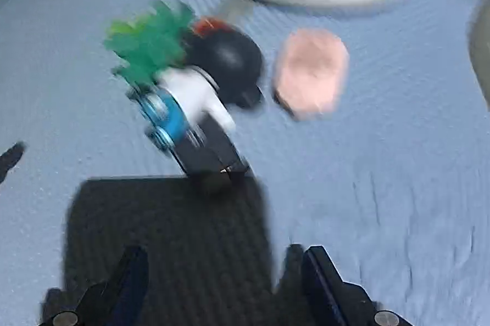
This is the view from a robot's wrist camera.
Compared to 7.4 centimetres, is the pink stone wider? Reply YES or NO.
NO
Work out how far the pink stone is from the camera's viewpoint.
around 16.4 centimetres
